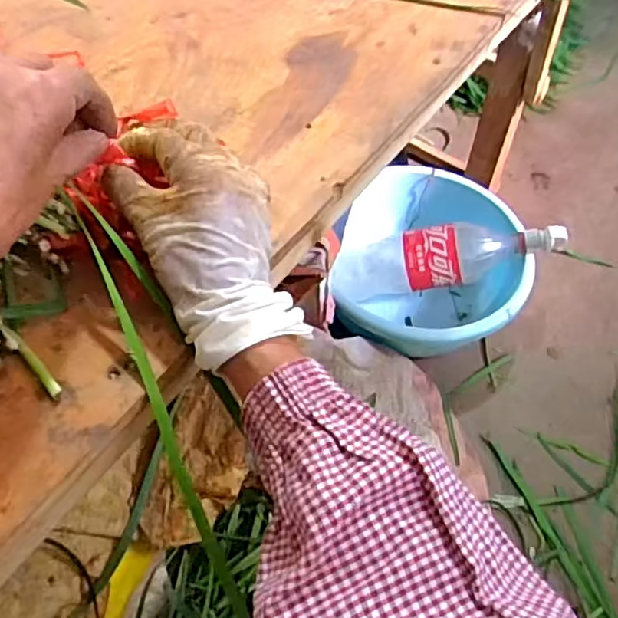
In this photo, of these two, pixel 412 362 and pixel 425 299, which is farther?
pixel 425 299

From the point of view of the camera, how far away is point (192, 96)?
448 mm

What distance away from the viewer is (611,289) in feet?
3.05

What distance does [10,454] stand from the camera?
28.8 centimetres

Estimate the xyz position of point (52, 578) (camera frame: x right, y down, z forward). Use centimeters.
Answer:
(-23.9, 25.2, 55.6)

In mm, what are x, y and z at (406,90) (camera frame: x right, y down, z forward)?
(74, -166, 453)

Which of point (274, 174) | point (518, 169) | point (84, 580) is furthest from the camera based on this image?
point (518, 169)

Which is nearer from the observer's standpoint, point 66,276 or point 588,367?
point 66,276

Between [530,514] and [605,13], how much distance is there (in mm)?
1137

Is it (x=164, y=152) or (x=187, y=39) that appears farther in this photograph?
(x=187, y=39)

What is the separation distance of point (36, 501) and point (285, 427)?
0.395 feet

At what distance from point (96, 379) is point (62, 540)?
0.35 m

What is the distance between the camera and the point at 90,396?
0.31m

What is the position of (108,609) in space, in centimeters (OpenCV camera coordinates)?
(-19.9, 29.8, 59.1)

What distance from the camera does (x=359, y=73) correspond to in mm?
466

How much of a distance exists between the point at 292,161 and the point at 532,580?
289 millimetres

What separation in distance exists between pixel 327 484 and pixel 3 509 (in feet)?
0.49

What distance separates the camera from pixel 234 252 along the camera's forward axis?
0.30 metres

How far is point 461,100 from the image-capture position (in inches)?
45.86

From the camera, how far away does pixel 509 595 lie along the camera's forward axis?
0.26 metres

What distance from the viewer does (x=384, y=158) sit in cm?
44.0

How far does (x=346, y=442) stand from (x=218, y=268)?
10.5 centimetres

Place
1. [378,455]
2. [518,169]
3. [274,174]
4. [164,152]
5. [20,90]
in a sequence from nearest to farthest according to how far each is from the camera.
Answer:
[20,90]
[378,455]
[164,152]
[274,174]
[518,169]
